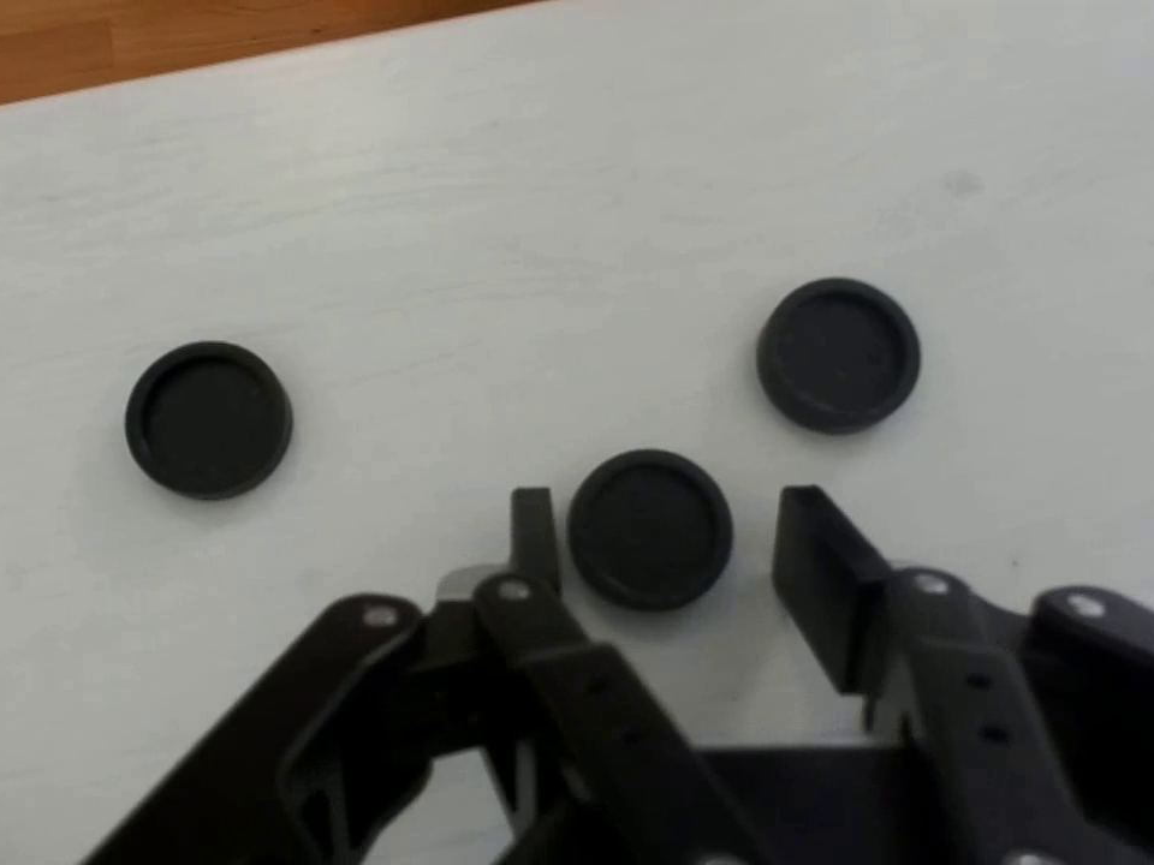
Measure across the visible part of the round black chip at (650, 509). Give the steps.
Physical size ≈ 3.0 cm
Edges: (650, 449), (650, 609)
Size in the image = 609 - 449 = 160 px
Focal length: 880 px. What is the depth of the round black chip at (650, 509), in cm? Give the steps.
Depth = focal length · physical size / size in the image = 880 · 3.0 / 160 = 16.5 cm
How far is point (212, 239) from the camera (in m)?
0.190
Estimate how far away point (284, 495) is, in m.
0.177
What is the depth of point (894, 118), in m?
0.193
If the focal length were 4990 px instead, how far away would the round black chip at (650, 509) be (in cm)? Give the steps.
Depth = focal length · physical size / size in the image = 4990 · 3.0 / 160 = 93.6 cm
